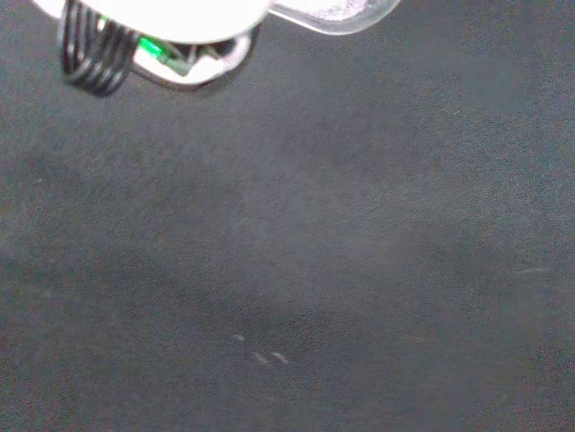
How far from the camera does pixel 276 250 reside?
0.643 ft

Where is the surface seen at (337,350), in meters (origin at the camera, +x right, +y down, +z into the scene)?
(0.016, 0.045, 0.184)

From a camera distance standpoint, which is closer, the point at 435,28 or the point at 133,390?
the point at 133,390

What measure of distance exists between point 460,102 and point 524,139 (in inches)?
1.26

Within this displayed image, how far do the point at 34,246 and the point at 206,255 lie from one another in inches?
2.18

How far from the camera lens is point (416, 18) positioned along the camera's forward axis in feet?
0.87

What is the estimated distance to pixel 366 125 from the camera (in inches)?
9.04

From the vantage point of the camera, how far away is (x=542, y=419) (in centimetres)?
18.6

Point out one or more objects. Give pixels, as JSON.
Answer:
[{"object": "clear weighing funnel", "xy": [339, 13]}]

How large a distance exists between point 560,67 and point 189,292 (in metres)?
0.21

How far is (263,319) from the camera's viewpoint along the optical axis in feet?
0.60

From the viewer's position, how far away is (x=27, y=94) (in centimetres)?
20.6

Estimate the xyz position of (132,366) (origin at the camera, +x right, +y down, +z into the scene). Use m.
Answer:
(-0.048, 0.046, 0.170)

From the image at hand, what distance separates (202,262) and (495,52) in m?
0.18

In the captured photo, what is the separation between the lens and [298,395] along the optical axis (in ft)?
0.57

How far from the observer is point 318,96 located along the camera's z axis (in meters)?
0.23
